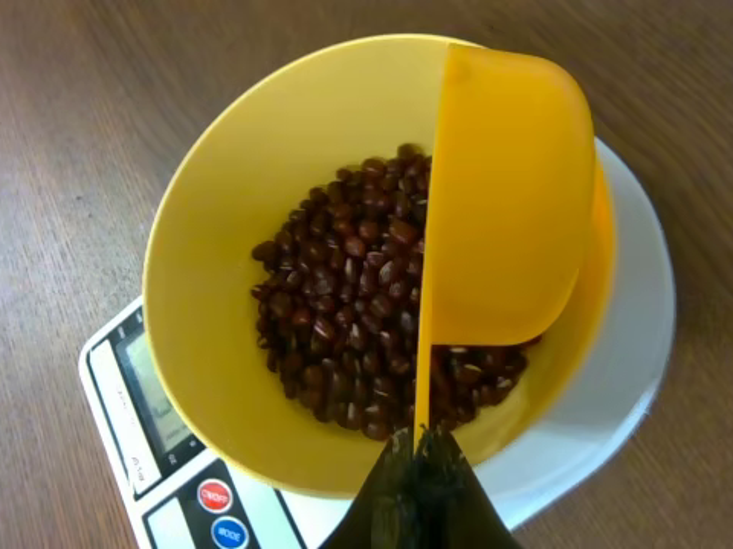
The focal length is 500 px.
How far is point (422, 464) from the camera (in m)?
0.077
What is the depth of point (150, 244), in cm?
13.6
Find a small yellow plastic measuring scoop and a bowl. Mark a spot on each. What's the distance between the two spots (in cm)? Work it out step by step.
Small yellow plastic measuring scoop: pixel (509, 226), depth ≈ 9.8 cm
Bowl: pixel (345, 105), depth ≈ 15.0 cm
Difference in the image plane ≈ 5.8 cm
Depth difference = 15.0 - 9.8 = 5.2 cm
Straight-line distance = √(difference in the image plane² + depth difference²) = √(5.8² + 5.2²) = 7.8 cm
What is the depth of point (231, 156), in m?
0.147
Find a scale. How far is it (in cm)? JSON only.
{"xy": [196, 504], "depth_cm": 17.7}
